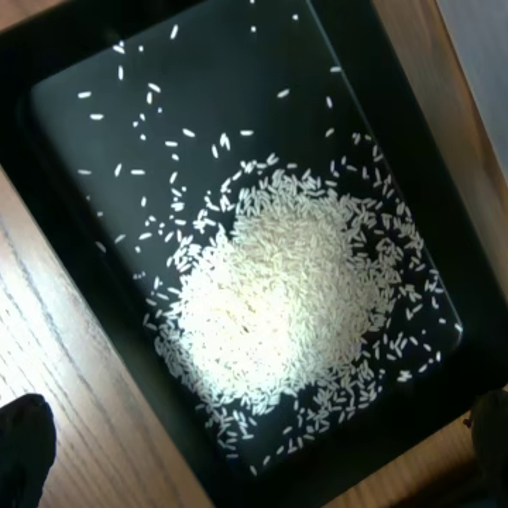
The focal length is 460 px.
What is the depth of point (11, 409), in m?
0.08
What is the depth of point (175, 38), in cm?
23.6
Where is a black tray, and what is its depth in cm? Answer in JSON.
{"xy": [13, 86], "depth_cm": 21.8}
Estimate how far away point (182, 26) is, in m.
0.24
